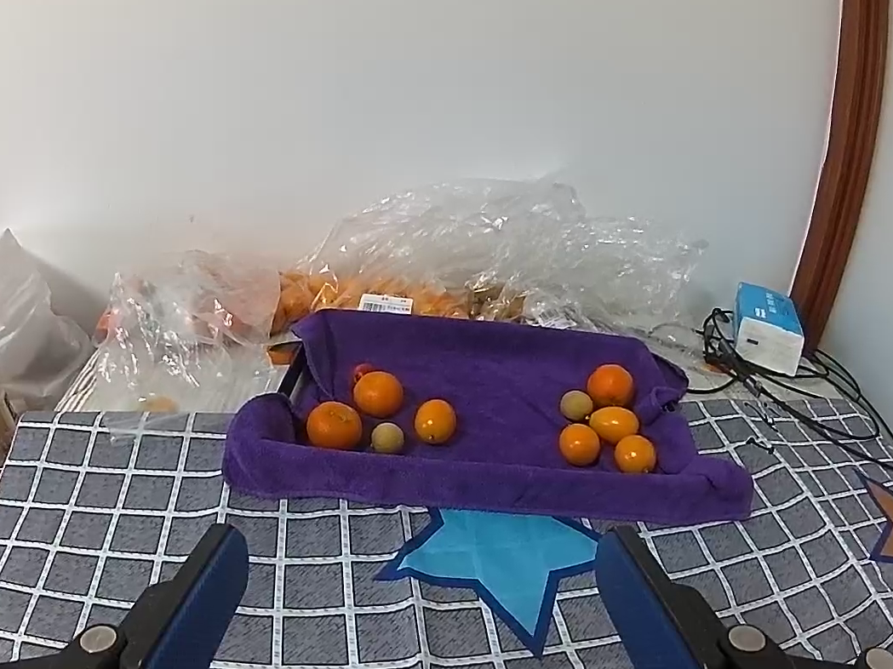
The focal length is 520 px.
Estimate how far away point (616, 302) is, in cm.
57.3
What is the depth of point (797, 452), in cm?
41.3
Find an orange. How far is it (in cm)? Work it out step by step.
Location: (334, 425)
Opposite edges: (306, 425), (362, 425)
Apparent size = 362 − 306 = 56 px
True size ≈ 4.1 cm
Depth = focal length × true size ÷ apparent size = 520 × 4.1 ÷ 56 = 38.1 cm
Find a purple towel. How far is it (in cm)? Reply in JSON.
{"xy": [504, 374], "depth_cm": 48.5}
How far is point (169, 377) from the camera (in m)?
0.427
